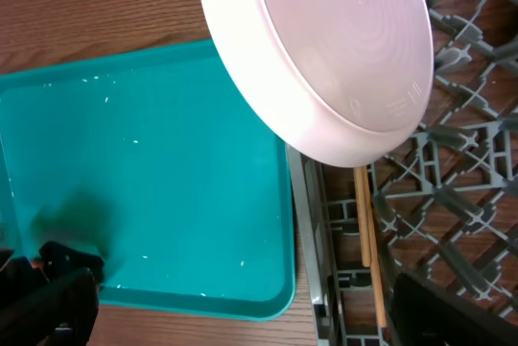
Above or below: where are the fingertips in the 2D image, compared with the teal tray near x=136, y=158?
below
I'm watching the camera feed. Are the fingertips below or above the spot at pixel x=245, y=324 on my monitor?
above
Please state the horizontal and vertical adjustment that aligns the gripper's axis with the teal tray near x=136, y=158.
left by 129 mm, then down by 68 mm
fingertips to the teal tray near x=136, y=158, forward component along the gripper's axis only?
~270 mm
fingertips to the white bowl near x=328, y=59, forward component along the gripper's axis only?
~88 mm
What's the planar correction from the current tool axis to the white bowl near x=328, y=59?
right by 41 mm, then up by 58 mm
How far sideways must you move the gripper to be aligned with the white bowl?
right by 41 mm
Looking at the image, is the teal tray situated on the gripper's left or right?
left
